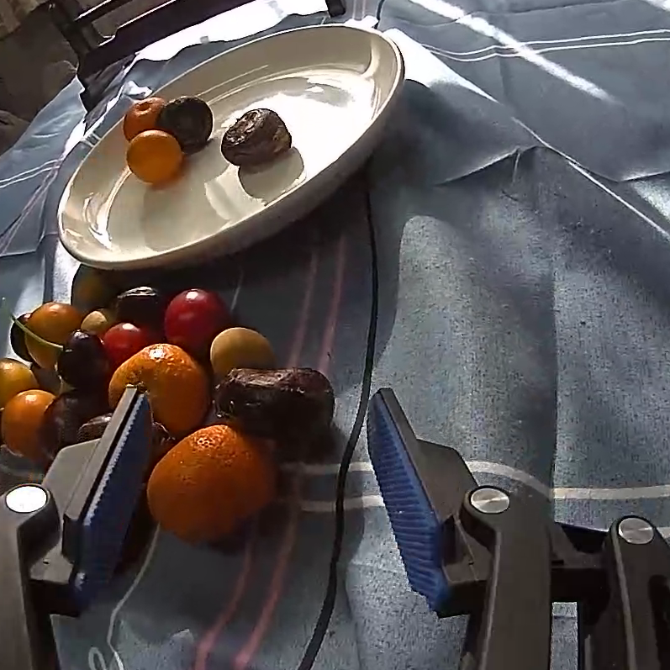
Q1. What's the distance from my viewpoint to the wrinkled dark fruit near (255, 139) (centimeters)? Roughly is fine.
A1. 31 cm

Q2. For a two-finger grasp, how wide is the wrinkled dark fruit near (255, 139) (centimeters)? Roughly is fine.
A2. 4 cm

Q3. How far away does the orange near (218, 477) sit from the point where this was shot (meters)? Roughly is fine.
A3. 0.15 m

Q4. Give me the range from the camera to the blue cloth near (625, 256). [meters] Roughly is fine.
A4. 0.16 m

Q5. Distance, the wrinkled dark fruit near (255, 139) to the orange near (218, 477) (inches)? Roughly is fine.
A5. 8 in

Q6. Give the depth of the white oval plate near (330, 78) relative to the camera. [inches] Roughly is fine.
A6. 14 in

